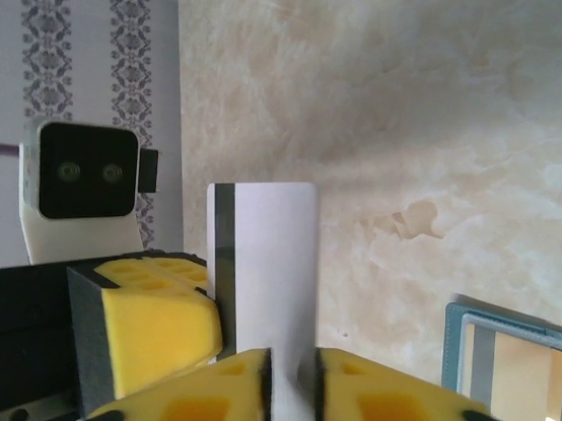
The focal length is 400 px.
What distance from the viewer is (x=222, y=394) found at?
6.9cm

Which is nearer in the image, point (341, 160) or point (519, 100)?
point (519, 100)

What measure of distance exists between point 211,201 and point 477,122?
0.628 ft

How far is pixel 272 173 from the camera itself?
451 millimetres

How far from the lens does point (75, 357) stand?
0.164 meters

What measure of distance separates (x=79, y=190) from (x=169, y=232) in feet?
1.998

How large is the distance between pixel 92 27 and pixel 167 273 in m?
0.715

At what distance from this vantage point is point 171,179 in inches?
30.51

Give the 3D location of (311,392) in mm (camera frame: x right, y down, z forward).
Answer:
(7, 42, 91)

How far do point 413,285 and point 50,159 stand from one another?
0.776ft

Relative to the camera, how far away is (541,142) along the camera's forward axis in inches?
8.25

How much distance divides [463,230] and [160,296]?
0.650ft

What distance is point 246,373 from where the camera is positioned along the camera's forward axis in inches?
3.01

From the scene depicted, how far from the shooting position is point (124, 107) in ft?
2.407

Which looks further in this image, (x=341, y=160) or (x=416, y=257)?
(x=341, y=160)

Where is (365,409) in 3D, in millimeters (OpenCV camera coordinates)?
(15, 35, 68)

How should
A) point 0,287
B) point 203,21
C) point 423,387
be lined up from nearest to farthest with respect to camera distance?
1. point 423,387
2. point 0,287
3. point 203,21

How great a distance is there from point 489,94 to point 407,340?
176 mm

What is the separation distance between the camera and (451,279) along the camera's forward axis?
0.257 metres

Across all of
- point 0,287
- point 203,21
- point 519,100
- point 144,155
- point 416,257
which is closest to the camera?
point 0,287

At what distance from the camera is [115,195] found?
0.612ft

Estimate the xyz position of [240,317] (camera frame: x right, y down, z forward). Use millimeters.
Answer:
(-11, 28, 106)

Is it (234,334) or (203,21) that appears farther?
(203,21)
